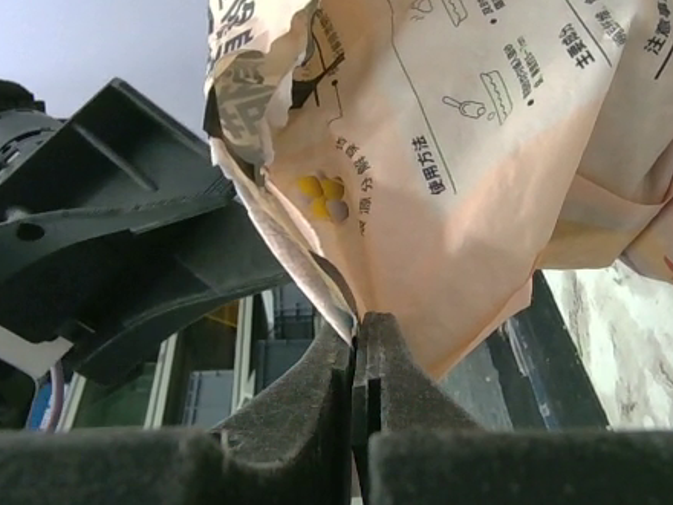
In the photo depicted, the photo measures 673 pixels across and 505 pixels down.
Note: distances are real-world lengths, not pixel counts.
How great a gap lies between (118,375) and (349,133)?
17.2 cm

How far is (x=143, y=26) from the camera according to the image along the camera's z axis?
76.1 cm

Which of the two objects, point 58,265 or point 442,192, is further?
point 58,265

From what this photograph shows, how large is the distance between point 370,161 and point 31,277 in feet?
0.516

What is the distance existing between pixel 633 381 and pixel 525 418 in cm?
15.3

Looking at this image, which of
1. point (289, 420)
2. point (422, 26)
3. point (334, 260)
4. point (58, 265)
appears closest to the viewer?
point (289, 420)

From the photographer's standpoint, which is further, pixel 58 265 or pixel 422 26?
pixel 58 265

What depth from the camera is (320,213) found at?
0.522ft

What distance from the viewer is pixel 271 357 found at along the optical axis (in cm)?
236.1

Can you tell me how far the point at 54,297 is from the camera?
0.260m

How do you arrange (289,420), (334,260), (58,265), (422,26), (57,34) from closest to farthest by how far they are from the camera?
(289,420) < (334,260) < (422,26) < (58,265) < (57,34)

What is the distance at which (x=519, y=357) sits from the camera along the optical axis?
0.420 metres

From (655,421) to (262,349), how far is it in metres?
2.189

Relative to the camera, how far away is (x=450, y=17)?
17.0 cm

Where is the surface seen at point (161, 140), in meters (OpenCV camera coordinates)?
(-0.063, -0.041, 0.225)

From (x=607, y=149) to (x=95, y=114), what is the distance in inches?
7.20

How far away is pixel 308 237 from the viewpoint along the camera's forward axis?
149 mm

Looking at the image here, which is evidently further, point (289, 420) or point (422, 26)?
point (422, 26)

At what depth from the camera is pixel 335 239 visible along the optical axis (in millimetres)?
154

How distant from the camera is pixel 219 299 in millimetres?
249

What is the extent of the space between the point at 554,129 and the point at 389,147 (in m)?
0.045

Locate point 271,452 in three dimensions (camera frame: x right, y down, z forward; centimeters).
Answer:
(-0.7, 2.3, 6.9)

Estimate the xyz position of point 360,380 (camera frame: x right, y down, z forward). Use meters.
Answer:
(0.004, 0.021, 0.098)
